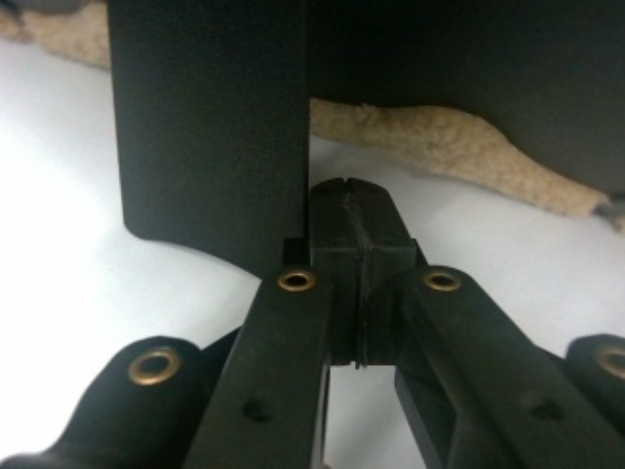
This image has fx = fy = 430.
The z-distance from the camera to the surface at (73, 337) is 105 mm.
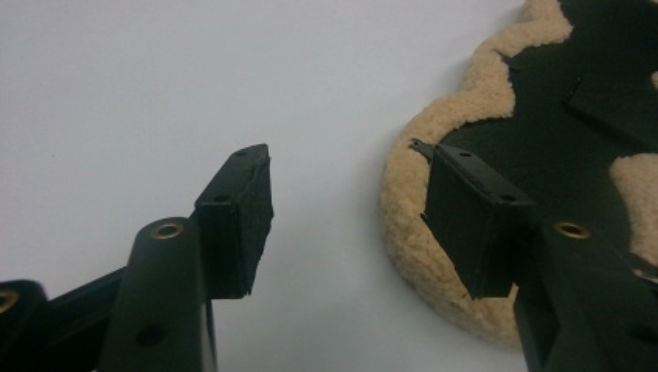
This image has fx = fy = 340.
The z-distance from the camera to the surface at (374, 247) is 164 mm.
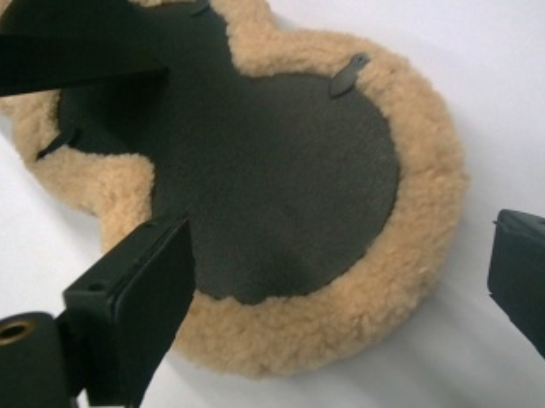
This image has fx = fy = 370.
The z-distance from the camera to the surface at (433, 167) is 111 mm.
